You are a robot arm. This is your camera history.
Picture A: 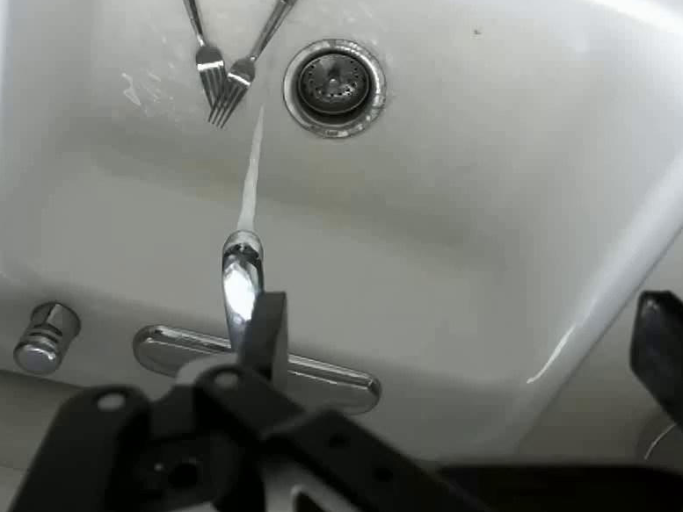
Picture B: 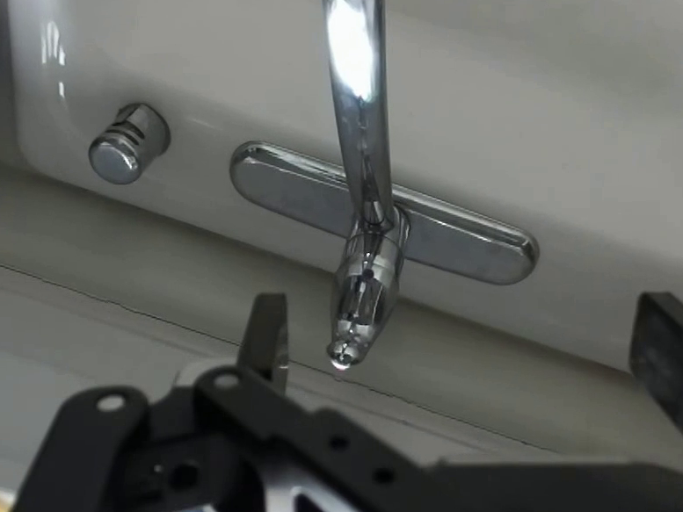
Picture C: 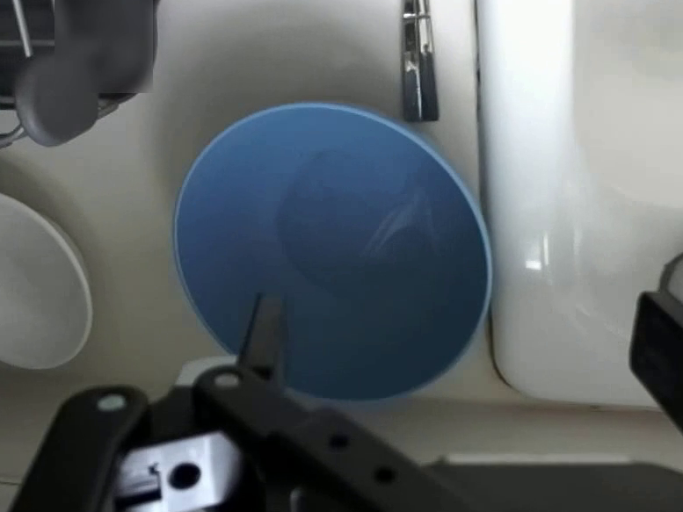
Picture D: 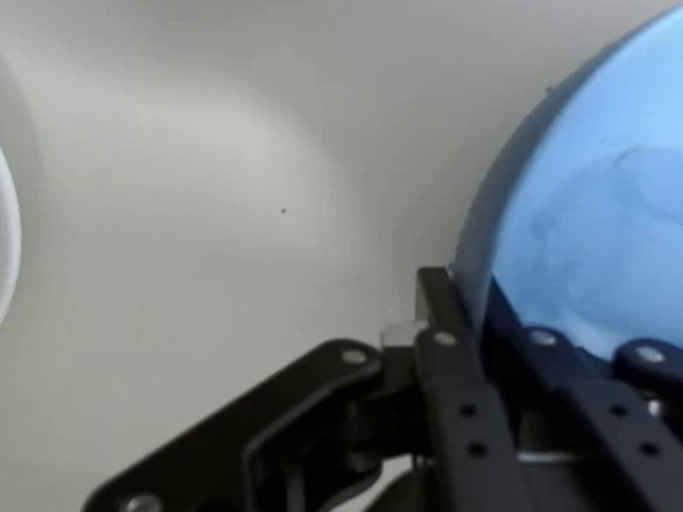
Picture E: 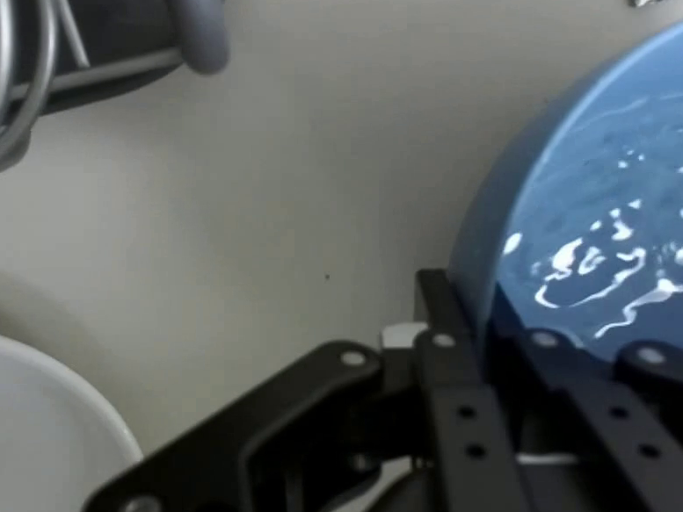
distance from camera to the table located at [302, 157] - 23.1 cm
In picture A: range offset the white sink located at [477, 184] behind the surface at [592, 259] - 12.6 cm
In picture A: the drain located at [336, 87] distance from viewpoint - 70.6 cm
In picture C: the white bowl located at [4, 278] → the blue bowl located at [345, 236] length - 26.2 cm
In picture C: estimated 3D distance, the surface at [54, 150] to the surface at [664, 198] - 36.9 cm
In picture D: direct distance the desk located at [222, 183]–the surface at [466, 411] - 16.3 cm
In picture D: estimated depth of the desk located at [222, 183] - 24.0 cm
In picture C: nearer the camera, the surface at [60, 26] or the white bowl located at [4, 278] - the surface at [60, 26]
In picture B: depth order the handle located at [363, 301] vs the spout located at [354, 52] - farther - the handle
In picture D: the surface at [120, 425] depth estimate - 26.2 cm
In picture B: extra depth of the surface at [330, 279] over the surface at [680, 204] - 8.5 cm
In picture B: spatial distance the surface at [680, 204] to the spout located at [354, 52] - 31.0 cm
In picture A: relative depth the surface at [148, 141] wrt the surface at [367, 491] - 64.1 cm
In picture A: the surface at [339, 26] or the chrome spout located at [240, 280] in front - the chrome spout located at [240, 280]
